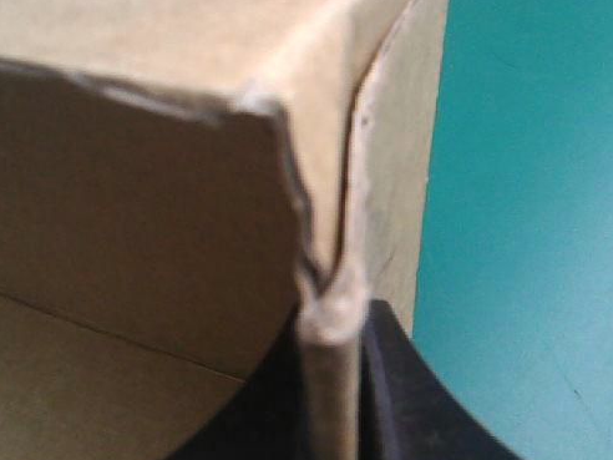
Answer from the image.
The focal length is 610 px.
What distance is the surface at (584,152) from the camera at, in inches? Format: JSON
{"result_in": 12}
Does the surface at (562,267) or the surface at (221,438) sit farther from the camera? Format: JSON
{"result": "surface at (562,267)"}
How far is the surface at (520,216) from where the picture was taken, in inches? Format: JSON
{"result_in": 11}
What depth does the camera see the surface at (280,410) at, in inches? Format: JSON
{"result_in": 3}
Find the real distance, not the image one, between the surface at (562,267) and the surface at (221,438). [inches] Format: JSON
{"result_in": 9}
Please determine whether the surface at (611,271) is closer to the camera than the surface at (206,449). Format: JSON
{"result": false}
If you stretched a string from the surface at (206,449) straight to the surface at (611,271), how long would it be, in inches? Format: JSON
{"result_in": 9}
